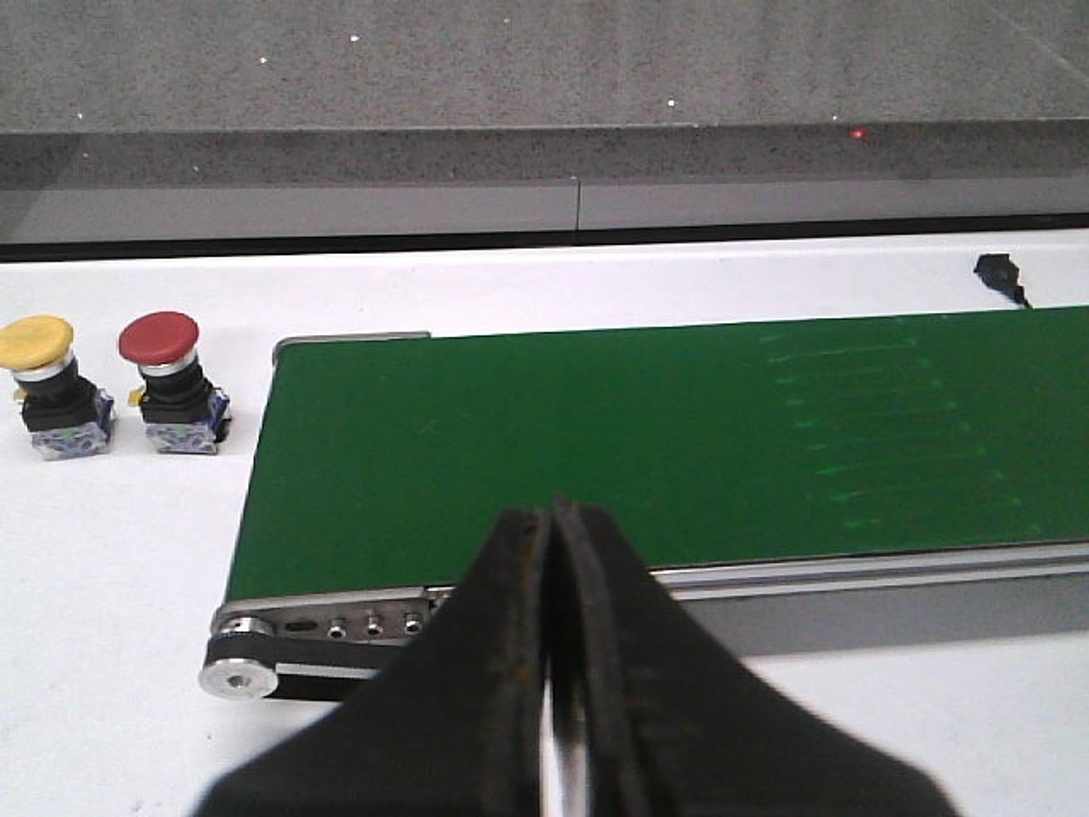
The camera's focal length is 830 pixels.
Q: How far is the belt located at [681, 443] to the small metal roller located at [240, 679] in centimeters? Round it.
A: 20
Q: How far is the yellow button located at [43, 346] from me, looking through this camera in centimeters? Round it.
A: 42
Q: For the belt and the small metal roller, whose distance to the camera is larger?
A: belt
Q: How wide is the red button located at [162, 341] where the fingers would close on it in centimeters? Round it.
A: 4
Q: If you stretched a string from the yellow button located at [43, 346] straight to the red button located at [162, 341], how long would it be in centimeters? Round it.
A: 6
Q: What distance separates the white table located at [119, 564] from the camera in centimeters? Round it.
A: 41
